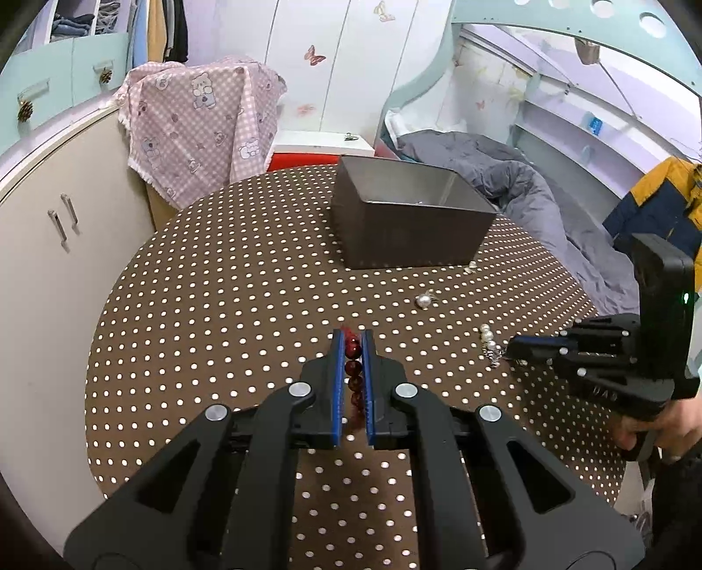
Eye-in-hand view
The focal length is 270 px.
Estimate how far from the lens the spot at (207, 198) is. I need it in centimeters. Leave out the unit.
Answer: 26.9
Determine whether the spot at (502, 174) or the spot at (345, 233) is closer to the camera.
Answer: spot at (345, 233)
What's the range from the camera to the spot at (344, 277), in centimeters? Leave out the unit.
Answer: 22.5
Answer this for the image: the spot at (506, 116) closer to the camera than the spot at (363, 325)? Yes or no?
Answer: no
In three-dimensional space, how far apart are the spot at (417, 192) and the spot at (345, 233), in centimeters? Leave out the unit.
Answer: 11.7
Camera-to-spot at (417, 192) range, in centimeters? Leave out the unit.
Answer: 30.1
